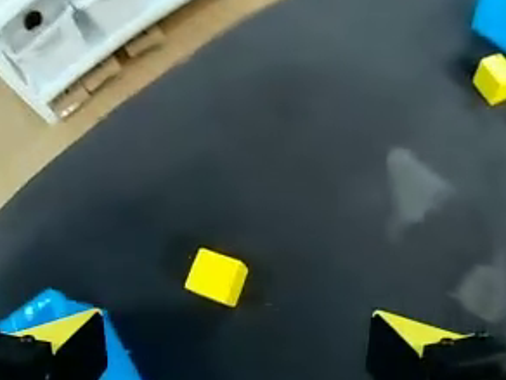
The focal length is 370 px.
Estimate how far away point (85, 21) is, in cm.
128.3
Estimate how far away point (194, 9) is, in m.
1.536
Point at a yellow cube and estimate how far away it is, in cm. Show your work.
Pixel: (215, 278)
Edge pixels: (193, 267), (241, 286)
Apparent span = √((241 − 193)² + (286 − 267)²) = 52 px
Physical span ≈ 3.4 cm
Depth = focal length × physical span / apparent span = 370 × 3.4 / 52 = 24.2 cm
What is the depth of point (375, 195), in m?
0.263
